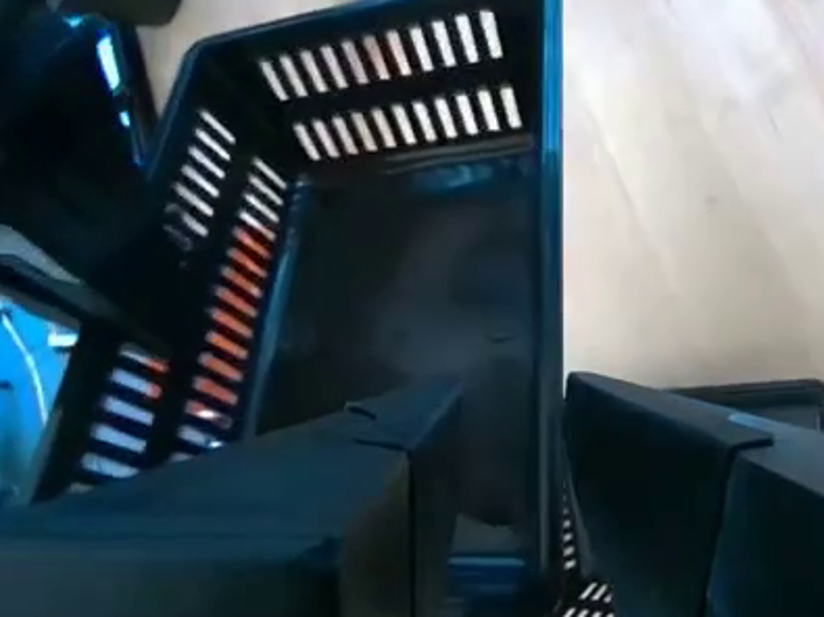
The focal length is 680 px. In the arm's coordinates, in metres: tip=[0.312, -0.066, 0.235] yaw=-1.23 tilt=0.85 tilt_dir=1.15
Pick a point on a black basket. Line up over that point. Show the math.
Black basket: pixel (359, 149)
Going straight down, the gripper lands at: (811, 418)
Error right in the image ≈ -0.099 m
Error up in the image ≈ 0.090 m
Image right, in the arm's axes = (cos(yaw), sin(yaw)) = (cos(-1.23), sin(-1.23)) = (0.334, -0.942)
Image up, in the arm's axes = (-sin(yaw), cos(yaw)) = (0.942, 0.334)
Move = error right × image right + error up × image up = -0.099 × (0.334, -0.942) + 0.090 × (0.942, 0.334) = (0.052, 0.123) m
Target = tip + move = (0.312, -0.066) + (0.052, 0.123) = (0.364, 0.057) m
Distance to move = √(0.052² + 0.123²) = 0.134 m
Lined up to begin with (within 0.02 m)? 0.134 ≥ 0.02, so no
